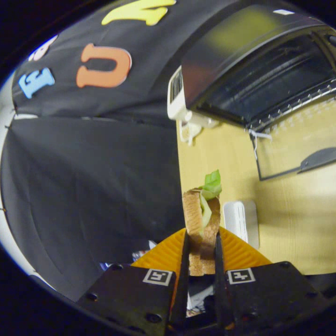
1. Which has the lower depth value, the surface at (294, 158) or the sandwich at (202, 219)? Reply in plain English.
The sandwich at (202, 219) is the nearer one.
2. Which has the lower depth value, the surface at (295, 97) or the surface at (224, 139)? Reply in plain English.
The surface at (295, 97) is the nearer one.
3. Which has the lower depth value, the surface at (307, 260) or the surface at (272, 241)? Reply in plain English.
The surface at (307, 260) is the nearer one.
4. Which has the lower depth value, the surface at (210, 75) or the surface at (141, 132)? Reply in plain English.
The surface at (210, 75) is the nearer one.
